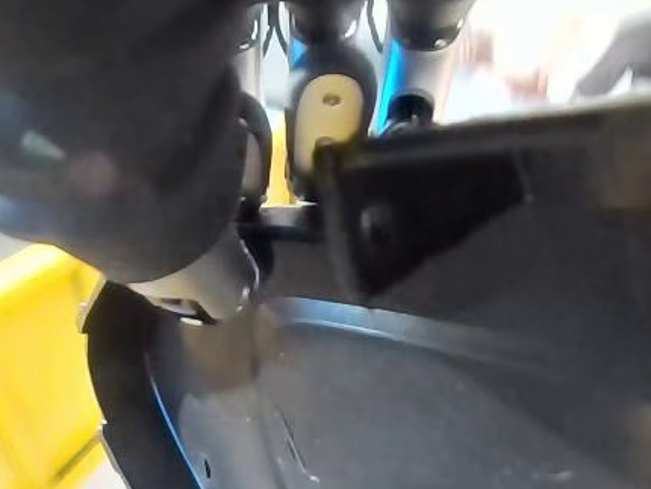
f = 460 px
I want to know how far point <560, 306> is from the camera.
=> approx. 75 mm
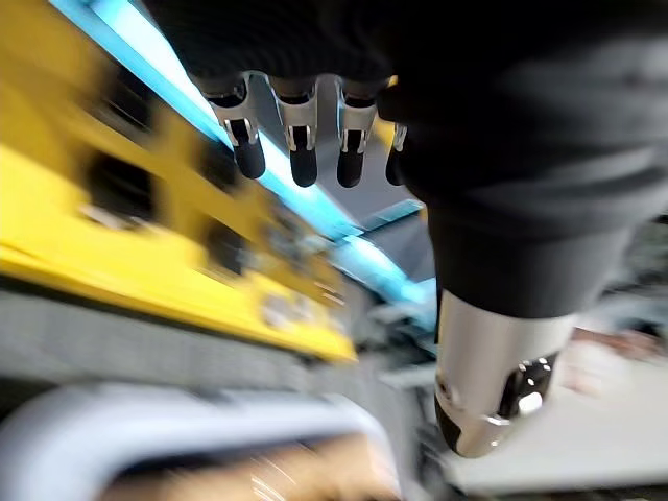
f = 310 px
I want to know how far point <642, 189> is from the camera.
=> approx. 51 mm
